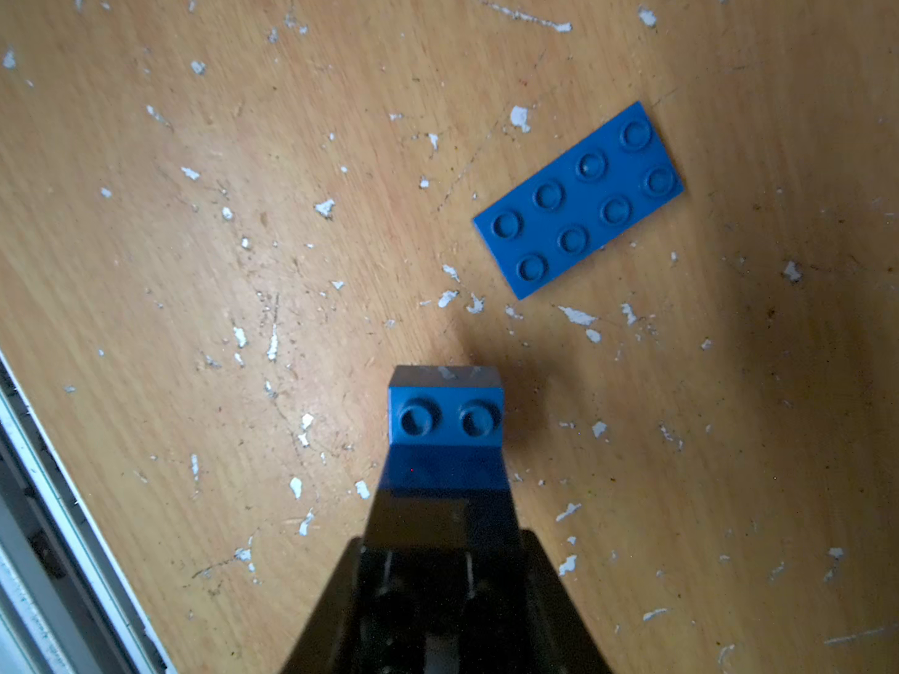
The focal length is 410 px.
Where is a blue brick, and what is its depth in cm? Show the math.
Position in the image: (614, 177)
Edge pixels: (552, 161), (607, 242)
Size in pixels = √((607 − 552)² + (242 − 161)²) = 98 px
Physical size ≈ 3.2 cm
Distance = focal length × physical size / size in pixels = 410 × 3.2 / 98 = 13.4 cm
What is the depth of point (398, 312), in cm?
15.8
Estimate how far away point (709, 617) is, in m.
0.18
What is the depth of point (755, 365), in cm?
15.6
